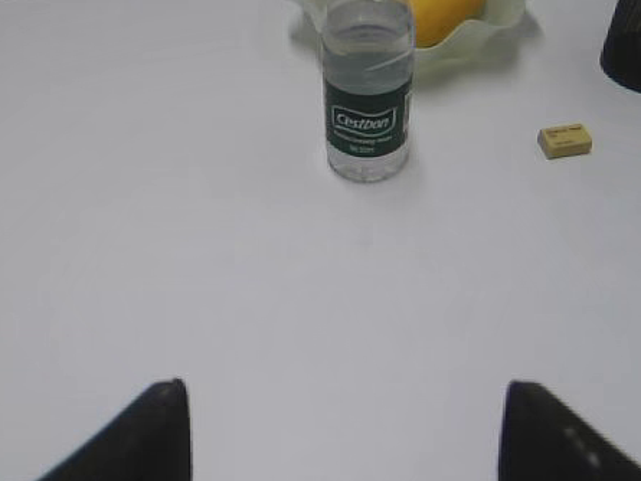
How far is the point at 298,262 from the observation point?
1.437 feet

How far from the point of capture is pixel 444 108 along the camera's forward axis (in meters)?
0.542

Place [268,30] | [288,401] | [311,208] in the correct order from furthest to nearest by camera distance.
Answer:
[268,30] → [311,208] → [288,401]

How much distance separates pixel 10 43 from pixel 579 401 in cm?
53.7

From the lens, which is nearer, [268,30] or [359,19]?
[359,19]

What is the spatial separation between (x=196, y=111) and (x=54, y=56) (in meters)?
0.152

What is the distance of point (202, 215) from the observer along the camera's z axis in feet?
1.543

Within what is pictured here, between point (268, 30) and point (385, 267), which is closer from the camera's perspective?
point (385, 267)

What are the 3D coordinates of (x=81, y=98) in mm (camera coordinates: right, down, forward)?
(-188, -112, 564)

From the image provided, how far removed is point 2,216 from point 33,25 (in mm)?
249

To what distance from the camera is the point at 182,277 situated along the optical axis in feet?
1.420

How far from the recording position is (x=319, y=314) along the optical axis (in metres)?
0.410

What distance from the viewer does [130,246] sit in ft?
1.484

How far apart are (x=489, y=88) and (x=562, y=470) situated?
0.503m

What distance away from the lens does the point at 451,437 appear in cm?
35.3

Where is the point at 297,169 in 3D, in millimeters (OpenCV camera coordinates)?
(-16, -50, 499)

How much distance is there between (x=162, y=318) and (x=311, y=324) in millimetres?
87

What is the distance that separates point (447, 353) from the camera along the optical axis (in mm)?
388

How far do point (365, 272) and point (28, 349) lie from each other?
19.7cm

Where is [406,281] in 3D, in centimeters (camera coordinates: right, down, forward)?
(5.2, 2.5, 42.5)

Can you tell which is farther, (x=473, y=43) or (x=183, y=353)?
(x=473, y=43)

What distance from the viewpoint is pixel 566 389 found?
0.370 m

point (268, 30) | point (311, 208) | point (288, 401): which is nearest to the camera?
point (288, 401)
